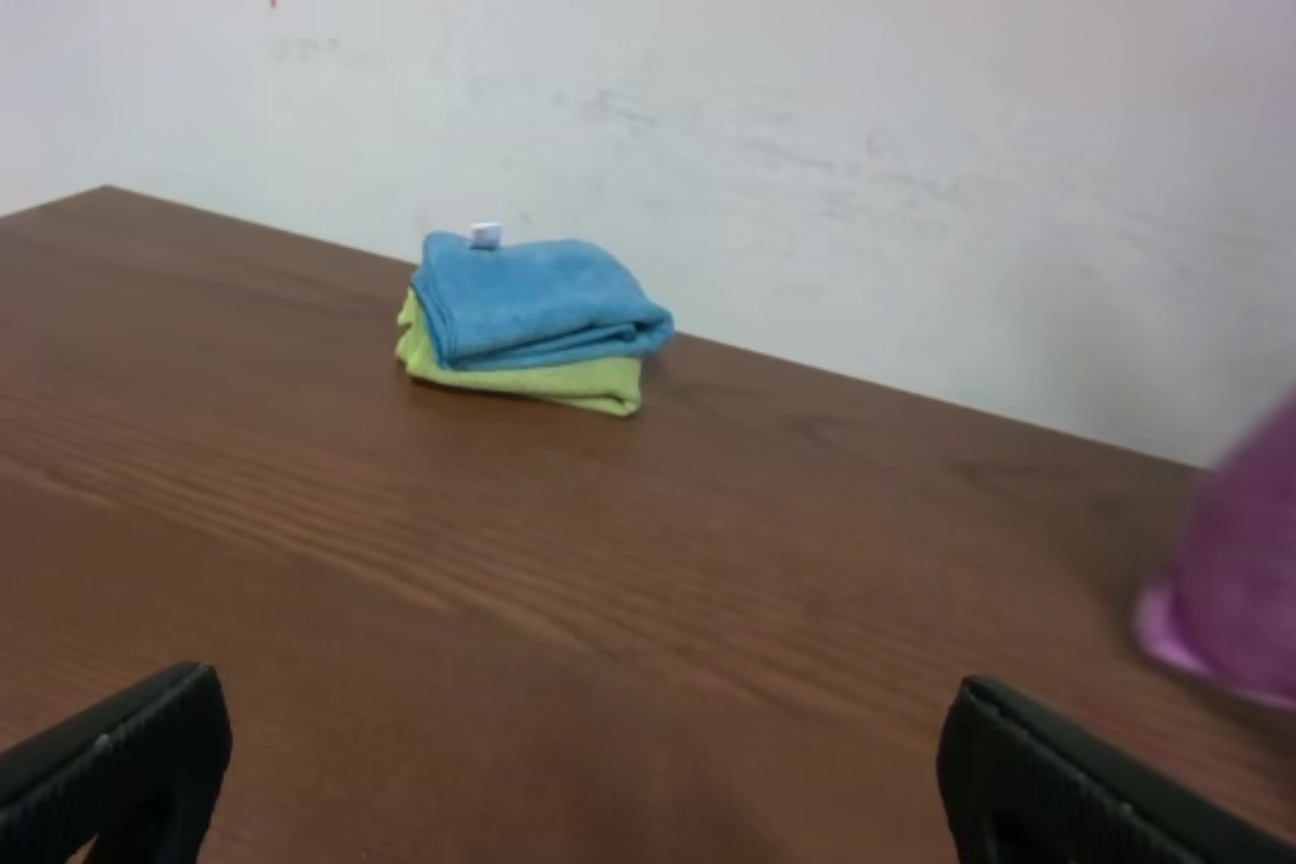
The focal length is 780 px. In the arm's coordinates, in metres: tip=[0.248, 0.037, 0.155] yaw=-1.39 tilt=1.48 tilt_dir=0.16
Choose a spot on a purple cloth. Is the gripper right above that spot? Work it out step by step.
Purple cloth: at (1242, 608)
Spot straight below the gripper: below the picture
Offset right in the picture ≈ 0.297 m
Offset up in the picture ≈ 0.170 m
Picture right, in the arm's axes = (cos(yaw), sin(yaw)) = (cos(-1.39), sin(-1.39)) = (0.180, -0.984)
Picture up, in the arm's axes = (-sin(yaw), cos(yaw)) = (0.984, 0.180)
Move = offset right * picture right + offset up * picture up = 0.297 * (0.180, -0.984) + 0.170 * (0.984, 0.180) = (0.221, -0.262) m
Target = tip + move = (0.248, 0.037) + (0.221, -0.262) = (0.469, -0.225) m
Distance to move = sqrt(0.221^2 + (-0.262)^2) = 0.343 m
Lined up (within 0.02 m)? 0.343 >= 0.02, so no
